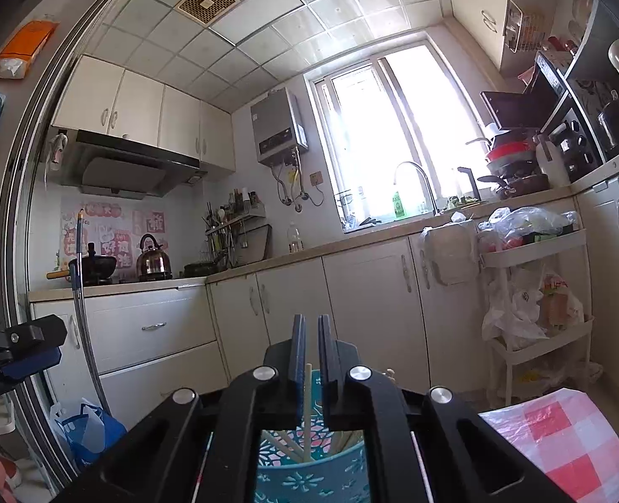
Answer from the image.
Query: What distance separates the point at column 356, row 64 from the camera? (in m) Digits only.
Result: 1.614
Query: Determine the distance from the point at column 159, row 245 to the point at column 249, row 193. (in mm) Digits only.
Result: 777
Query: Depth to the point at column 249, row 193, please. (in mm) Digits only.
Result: 1876
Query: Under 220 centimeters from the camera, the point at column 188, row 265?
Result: Yes.
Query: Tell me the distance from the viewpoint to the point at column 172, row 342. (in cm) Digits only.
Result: 112.0
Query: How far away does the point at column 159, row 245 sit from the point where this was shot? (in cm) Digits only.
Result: 165.4
